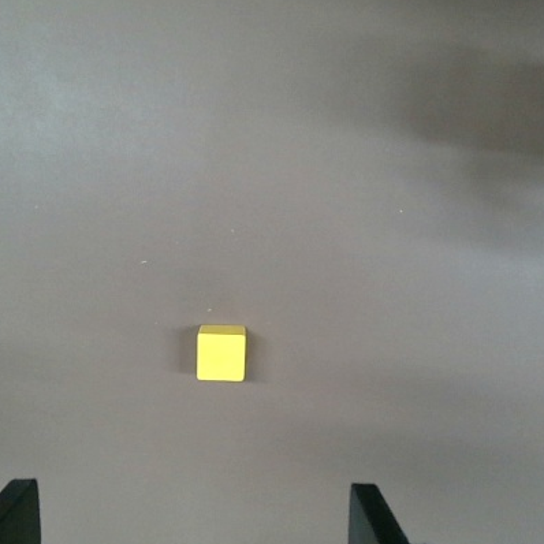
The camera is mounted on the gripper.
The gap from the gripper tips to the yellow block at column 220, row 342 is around 38.7 cm.
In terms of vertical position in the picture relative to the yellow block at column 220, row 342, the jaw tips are further down.
